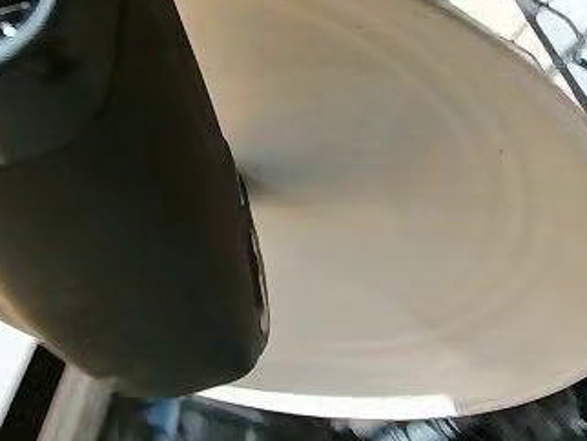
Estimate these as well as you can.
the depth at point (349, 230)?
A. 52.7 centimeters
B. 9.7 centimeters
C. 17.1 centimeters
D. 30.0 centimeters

C. 17.1 centimeters

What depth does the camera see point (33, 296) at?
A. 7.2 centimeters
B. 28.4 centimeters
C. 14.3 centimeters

A. 7.2 centimeters

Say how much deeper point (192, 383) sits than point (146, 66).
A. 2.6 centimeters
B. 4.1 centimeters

B. 4.1 centimeters

